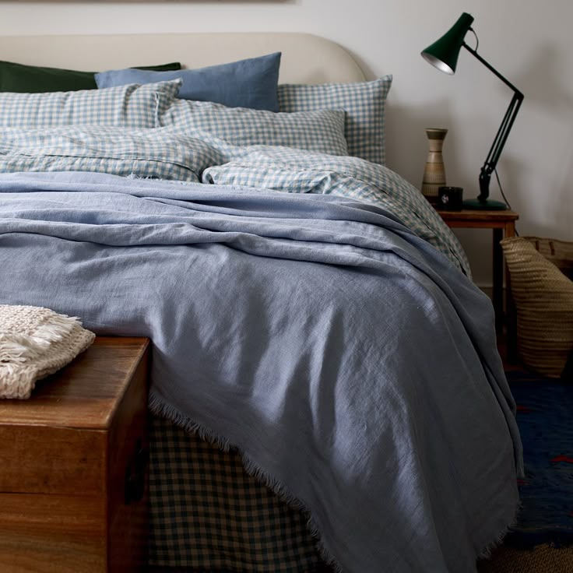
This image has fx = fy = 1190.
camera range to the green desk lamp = 3.01 m
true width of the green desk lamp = 0.21 m
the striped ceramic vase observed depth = 3.17 m
